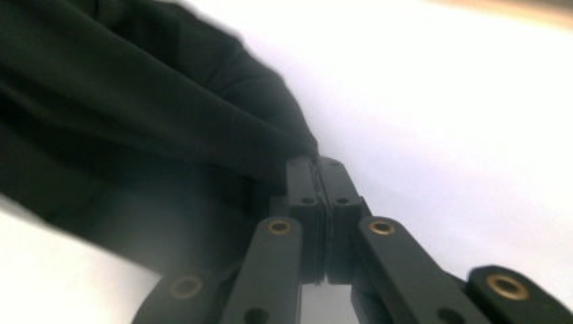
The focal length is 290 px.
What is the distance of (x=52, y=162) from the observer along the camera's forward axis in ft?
0.498

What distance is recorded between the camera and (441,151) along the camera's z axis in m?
0.172

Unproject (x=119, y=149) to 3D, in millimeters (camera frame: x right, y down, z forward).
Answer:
(-91, -7, 161)

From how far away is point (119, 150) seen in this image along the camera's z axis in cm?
16.0

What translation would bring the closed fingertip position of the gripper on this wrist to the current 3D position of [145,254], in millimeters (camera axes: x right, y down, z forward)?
(-64, 30, 2)

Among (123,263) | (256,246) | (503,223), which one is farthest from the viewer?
(503,223)

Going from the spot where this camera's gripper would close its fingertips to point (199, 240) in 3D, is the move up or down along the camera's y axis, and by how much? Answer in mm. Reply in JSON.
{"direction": "down", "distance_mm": 26}

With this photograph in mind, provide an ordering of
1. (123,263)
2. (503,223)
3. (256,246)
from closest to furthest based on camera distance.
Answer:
(256,246)
(123,263)
(503,223)

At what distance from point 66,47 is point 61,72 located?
0.014 m

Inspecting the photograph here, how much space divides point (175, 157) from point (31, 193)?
6.7 centimetres

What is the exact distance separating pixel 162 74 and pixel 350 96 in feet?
0.390

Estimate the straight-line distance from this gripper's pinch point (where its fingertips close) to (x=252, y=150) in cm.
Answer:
4.3

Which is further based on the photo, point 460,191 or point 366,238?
point 460,191

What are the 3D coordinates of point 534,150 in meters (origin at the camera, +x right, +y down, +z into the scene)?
(0.148, -0.007, 0.174)

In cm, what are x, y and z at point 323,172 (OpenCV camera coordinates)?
(1.2, 0.3, 9.7)

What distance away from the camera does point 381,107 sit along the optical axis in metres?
0.195

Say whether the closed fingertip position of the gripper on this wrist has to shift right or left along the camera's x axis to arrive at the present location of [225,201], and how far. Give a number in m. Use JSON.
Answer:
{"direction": "left", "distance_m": 0.037}

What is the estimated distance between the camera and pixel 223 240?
0.121 m

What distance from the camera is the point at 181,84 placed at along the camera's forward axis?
0.517 ft

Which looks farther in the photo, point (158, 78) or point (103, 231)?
point (158, 78)

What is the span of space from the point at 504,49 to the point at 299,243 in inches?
10.73

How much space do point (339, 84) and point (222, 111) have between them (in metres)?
0.096

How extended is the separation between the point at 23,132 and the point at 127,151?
6.3cm

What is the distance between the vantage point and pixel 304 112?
0.626ft

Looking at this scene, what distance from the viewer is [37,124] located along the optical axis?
0.166m

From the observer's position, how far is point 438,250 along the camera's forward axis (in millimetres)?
136
